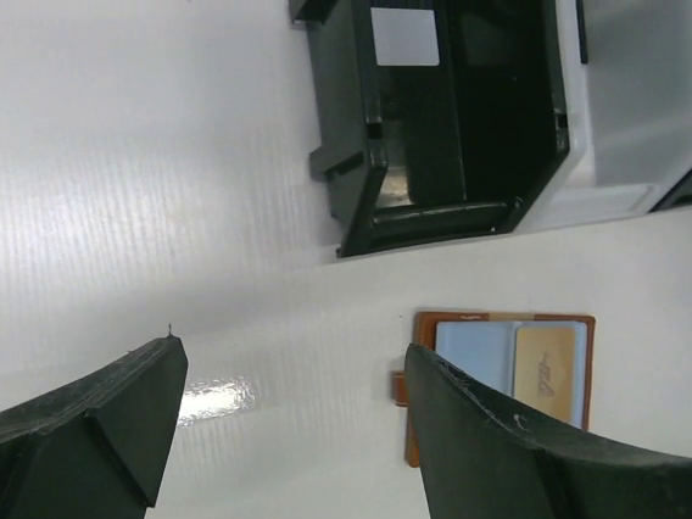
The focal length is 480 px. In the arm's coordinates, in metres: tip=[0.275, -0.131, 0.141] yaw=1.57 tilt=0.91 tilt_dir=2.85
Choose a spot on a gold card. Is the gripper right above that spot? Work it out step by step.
Gold card: at (543, 370)
Where the gripper would land: (224, 317)
Error right in the image ≈ 0.229 m
Error up in the image ≈ -0.044 m
Image right, in the arm's axes = (cos(yaw), sin(yaw)) = (cos(1.57), sin(1.57)) = (0.001, 1.000)
Image up, in the arm's axes = (-sin(yaw), cos(yaw)) = (-1.000, 0.001)
Move = error right · image right + error up · image up = 0.229 · (0.001, 1.000) + (-0.044) · (-1.000, 0.001) = (0.044, 0.229) m
Target = tip + move = (0.275, -0.131) + (0.044, 0.229) = (0.319, 0.098) m
Length of the move = √(0.044² + 0.229²) = 0.233 m
Lined up (within 0.02 m)? 0.233 ≥ 0.02, so no
